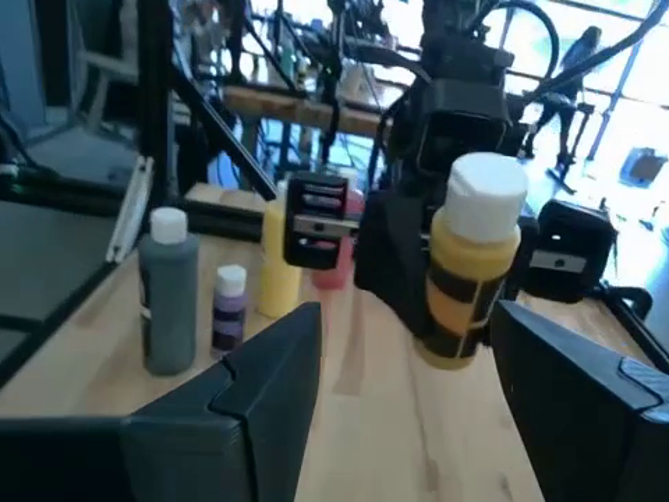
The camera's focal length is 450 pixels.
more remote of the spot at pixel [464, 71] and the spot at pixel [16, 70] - the spot at pixel [16, 70]
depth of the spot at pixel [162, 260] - 384 mm
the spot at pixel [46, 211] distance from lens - 693 mm
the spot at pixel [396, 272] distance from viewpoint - 221 mm
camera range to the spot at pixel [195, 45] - 1677 mm
